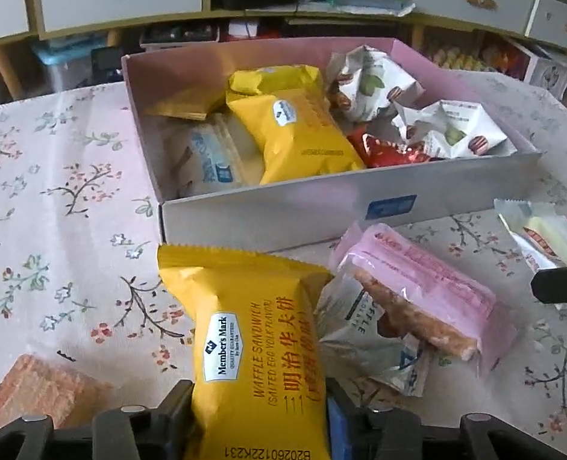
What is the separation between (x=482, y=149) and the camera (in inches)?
10.31

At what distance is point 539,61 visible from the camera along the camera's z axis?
1.280 m

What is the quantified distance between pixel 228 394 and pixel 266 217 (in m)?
0.113

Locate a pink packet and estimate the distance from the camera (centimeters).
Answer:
(430, 289), 19.6 centimeters

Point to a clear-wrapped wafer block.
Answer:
(41, 395)

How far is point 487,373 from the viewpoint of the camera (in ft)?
0.633

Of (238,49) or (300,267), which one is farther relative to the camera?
(238,49)

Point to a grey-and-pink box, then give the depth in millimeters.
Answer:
(319, 211), 229 millimeters

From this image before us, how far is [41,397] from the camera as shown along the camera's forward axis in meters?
0.147

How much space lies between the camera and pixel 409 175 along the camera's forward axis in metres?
0.235

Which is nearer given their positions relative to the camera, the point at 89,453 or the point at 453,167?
the point at 89,453

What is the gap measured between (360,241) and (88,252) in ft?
0.473

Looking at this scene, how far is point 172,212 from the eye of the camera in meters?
0.196

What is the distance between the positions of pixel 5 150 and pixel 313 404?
304mm

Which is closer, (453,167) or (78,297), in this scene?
(78,297)

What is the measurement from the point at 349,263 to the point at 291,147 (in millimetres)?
72

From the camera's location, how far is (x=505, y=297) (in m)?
0.232

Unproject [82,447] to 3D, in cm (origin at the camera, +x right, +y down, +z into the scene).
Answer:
(-4.4, 4.6, 8.3)

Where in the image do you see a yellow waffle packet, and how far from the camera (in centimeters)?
[259,340], 13.2 centimeters

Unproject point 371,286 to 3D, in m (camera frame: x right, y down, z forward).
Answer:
(0.040, 0.026, 0.203)

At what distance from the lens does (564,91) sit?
1.426 m

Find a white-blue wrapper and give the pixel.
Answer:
[371,347]
